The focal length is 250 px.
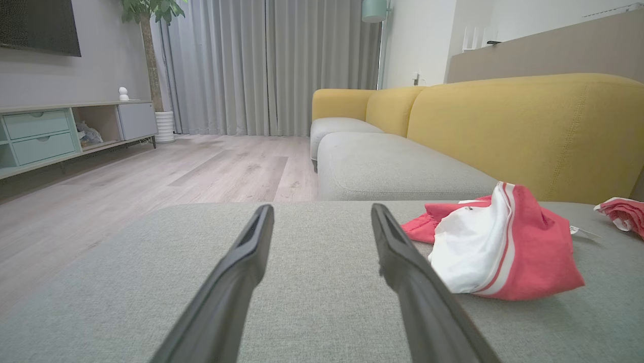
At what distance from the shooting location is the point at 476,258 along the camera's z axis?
243 mm

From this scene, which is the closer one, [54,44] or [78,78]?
[54,44]

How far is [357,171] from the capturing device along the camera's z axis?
788mm

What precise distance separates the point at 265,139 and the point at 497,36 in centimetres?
270.1

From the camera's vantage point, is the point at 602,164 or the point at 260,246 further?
the point at 602,164

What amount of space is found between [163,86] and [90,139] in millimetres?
1603

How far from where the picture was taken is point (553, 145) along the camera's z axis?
0.671 m

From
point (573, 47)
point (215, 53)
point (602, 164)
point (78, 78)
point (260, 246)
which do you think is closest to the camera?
point (260, 246)

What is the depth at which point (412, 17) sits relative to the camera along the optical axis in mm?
2408

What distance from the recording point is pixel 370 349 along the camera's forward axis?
0.200 metres

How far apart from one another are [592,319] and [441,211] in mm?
186

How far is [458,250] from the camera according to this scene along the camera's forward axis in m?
0.275

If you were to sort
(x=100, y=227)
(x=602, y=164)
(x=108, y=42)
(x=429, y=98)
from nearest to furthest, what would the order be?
(x=602, y=164), (x=100, y=227), (x=429, y=98), (x=108, y=42)

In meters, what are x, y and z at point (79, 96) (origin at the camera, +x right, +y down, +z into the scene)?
(-2.116, -0.744, 2.095)

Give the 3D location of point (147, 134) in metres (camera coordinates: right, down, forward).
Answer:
(-1.773, -0.483, 2.512)

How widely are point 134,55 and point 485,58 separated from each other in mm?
3430

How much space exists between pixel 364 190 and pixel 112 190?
5.414 ft

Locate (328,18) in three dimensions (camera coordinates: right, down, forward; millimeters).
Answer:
(88, -2198, 3393)

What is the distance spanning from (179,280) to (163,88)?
151.34 inches

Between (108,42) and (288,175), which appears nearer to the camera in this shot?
(288,175)

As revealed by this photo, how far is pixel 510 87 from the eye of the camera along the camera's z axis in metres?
0.868

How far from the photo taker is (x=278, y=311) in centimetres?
23.3

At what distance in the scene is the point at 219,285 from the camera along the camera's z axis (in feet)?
0.210
